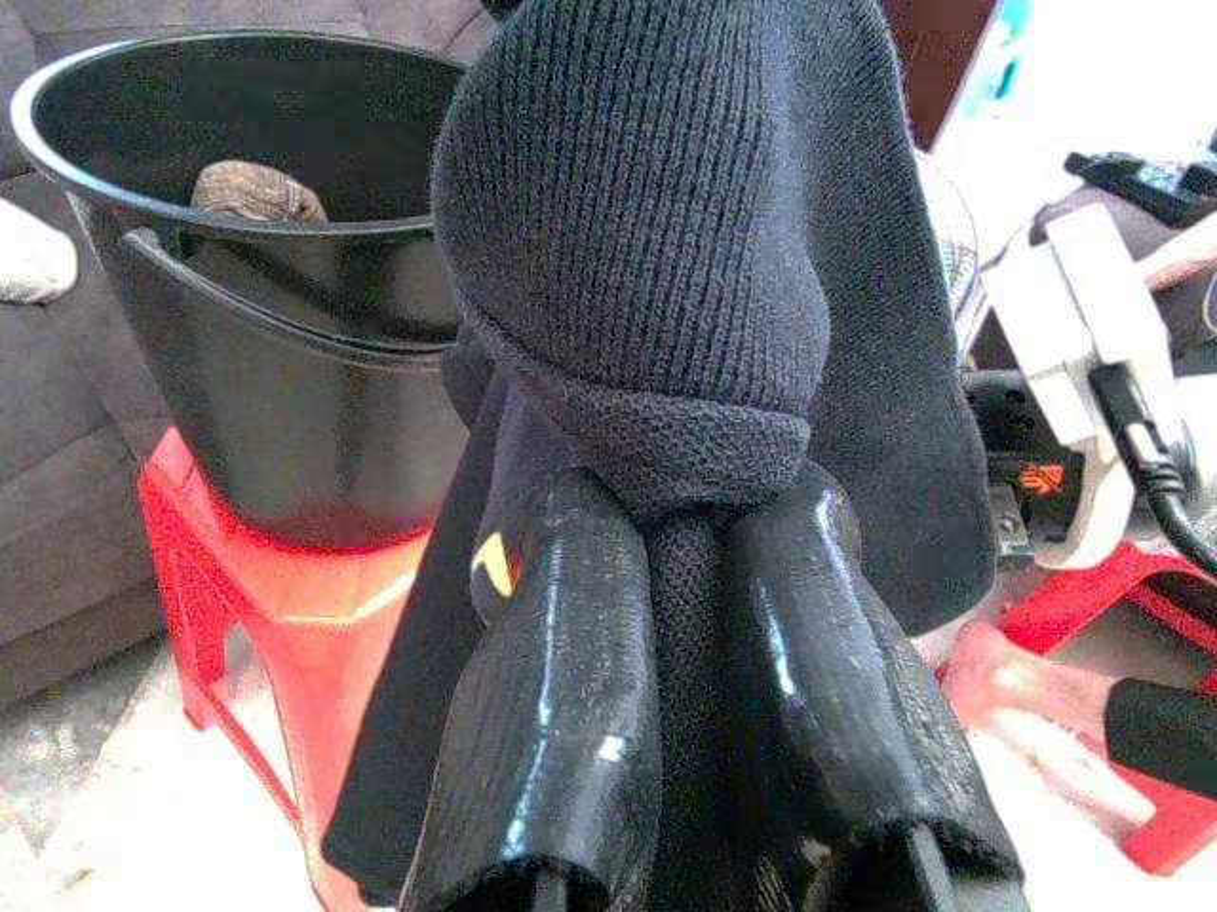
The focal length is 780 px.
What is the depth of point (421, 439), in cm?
51.0
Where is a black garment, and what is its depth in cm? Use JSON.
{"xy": [1160, 730], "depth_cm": 81.7}
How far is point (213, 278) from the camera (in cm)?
37.5
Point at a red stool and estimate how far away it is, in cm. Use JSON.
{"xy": [318, 612], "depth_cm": 54.2}
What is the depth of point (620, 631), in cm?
6.4
